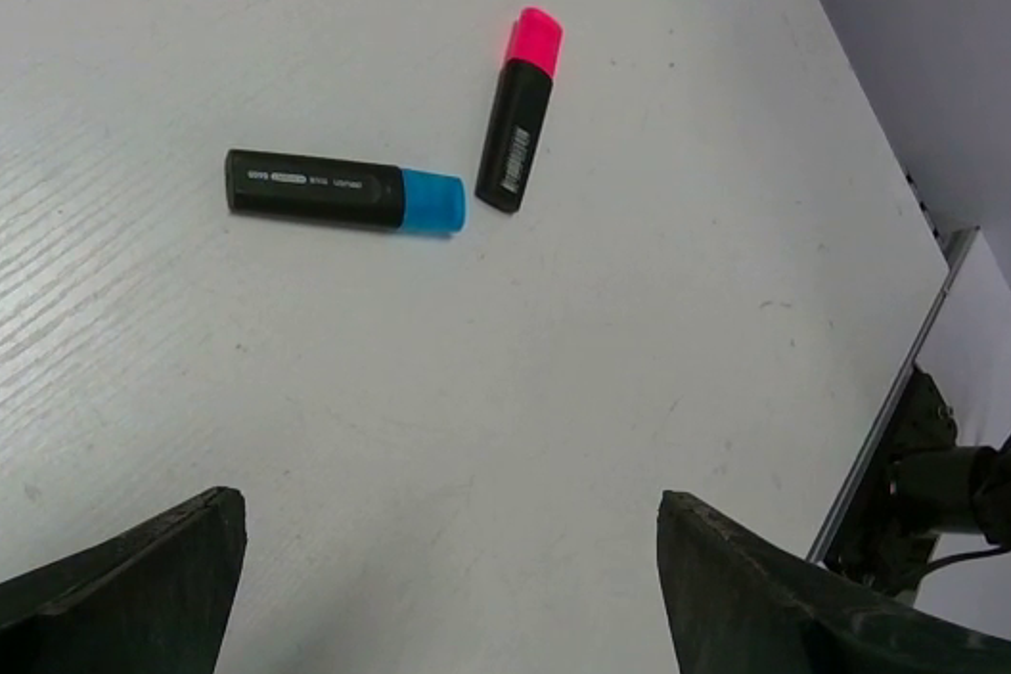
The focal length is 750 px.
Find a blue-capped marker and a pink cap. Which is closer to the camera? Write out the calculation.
Blue-capped marker: pixel (383, 196), depth ≈ 32.1 cm
Pink cap: pixel (537, 33), depth ≈ 37.8 cm
Comparison: 32.1 < 37.8
Closer to the camera: blue-capped marker
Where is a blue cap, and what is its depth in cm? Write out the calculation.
Position in the image: (435, 203)
Endpoints: (431, 231), (435, 174)
Size in the image = √((435 - 431)² + (231 - 174)²) = 57 px
Physical size ≈ 2.5 cm
Depth = focal length × physical size / size in the image = 750 × 2.5 / 57 = 32.9 cm
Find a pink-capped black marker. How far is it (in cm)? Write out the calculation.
Position in the image: (523, 85)
Endpoints: (494, 103), (544, 116)
Size in the image = √((544 - 494)² + (116 - 103)²) = 52 px
Physical size ≈ 2.6 cm
Depth = focal length × physical size / size in the image = 750 × 2.6 / 52 = 37.5 cm
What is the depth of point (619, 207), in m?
0.423
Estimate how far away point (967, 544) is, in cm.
61.3
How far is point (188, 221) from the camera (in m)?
0.290
